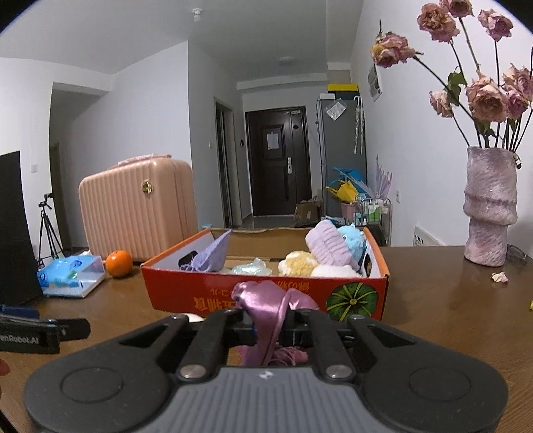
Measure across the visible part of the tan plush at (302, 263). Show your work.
Physical size ≈ 5.4 cm
Opposite edges: (279, 263), (318, 263)
Apparent size = 318 - 279 = 39 px
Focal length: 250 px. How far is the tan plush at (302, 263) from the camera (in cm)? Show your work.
Distance = focal length × physical size / apparent size = 250 × 5.4 / 39 = 34.6 cm
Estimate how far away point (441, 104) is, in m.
0.374
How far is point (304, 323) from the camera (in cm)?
9.8
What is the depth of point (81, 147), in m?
2.845
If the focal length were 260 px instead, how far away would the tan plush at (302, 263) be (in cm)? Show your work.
Distance = focal length × physical size / apparent size = 260 × 5.4 / 39 = 36.0 cm
